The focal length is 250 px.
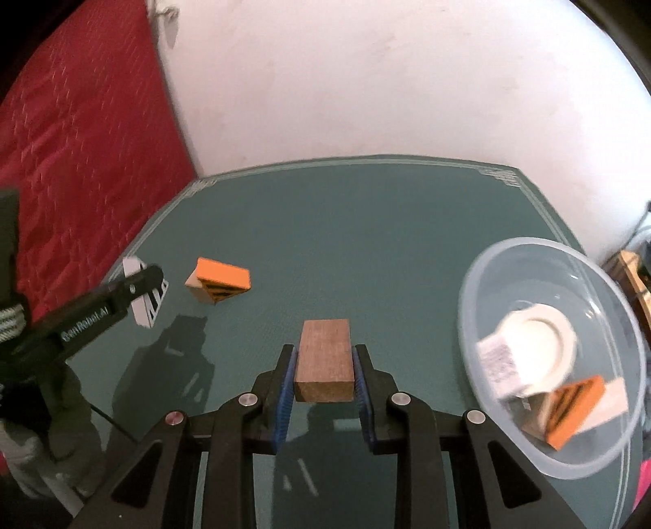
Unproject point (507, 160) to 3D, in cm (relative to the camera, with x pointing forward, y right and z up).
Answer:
(37.3, 37.7, 26.2)

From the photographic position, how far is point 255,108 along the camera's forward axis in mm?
440

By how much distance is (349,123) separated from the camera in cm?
43.1

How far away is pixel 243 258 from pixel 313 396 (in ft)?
0.718

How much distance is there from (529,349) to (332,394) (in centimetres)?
13.6

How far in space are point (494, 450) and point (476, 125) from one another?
0.531 meters

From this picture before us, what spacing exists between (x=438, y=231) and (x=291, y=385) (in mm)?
247

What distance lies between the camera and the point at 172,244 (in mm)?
351

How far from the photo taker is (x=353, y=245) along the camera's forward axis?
0.271 metres

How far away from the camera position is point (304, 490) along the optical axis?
0.123 m

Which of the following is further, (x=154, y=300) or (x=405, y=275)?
(x=405, y=275)

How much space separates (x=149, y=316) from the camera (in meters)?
0.165

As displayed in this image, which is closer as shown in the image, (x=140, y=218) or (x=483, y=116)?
(x=483, y=116)

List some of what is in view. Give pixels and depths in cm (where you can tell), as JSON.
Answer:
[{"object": "pale block", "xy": [194, 285], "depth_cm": 22.7}, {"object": "clear plastic bowl", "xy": [525, 252]}, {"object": "orange block", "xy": [222, 275], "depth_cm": 23.8}, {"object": "brown wooden block", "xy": [324, 358], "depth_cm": 11.7}]

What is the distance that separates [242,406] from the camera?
7.2 centimetres

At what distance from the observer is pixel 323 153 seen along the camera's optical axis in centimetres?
49.4

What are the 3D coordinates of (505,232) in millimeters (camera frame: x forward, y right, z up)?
(251, 224, 67)
